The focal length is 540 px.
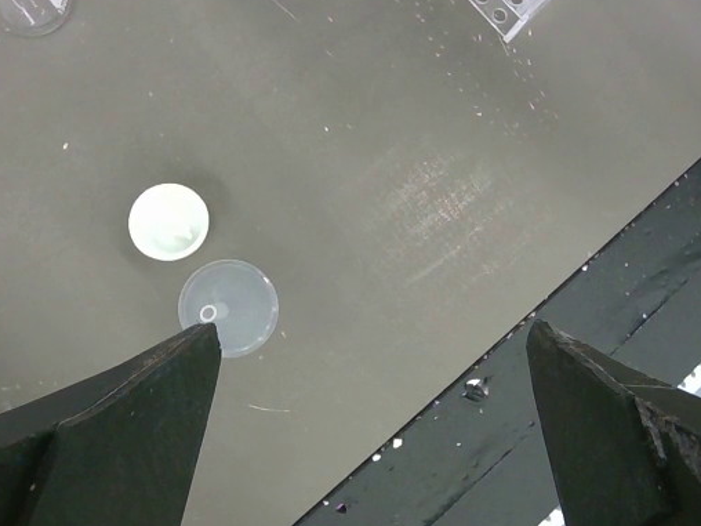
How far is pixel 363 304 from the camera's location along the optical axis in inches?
14.56

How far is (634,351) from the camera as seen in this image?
388mm

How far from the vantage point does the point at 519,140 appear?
391 mm

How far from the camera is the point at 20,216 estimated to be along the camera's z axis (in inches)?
13.60

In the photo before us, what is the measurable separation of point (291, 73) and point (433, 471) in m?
0.290

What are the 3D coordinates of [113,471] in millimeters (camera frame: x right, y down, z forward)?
(-40, 35, 92)

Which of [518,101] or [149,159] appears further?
[518,101]

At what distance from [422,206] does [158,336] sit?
19.8 cm

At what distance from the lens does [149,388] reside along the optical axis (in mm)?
106

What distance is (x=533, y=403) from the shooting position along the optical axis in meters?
0.377

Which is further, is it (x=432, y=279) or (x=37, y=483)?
(x=432, y=279)

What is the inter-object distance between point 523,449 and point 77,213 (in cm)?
34.0

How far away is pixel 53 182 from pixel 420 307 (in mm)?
254

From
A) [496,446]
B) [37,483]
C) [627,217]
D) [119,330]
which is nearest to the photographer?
[37,483]

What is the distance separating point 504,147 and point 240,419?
0.868 feet

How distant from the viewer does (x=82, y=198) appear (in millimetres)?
351

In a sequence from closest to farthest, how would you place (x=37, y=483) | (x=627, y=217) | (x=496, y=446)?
1. (x=37, y=483)
2. (x=496, y=446)
3. (x=627, y=217)

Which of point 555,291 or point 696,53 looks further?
point 696,53

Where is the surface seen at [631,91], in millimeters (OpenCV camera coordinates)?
(216, -131, 406)

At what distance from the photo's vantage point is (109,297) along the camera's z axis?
0.349 m

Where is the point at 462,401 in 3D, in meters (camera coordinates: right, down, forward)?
(0.079, 0.096, 0.373)

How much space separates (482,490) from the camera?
1.210ft

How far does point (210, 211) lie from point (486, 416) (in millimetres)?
235
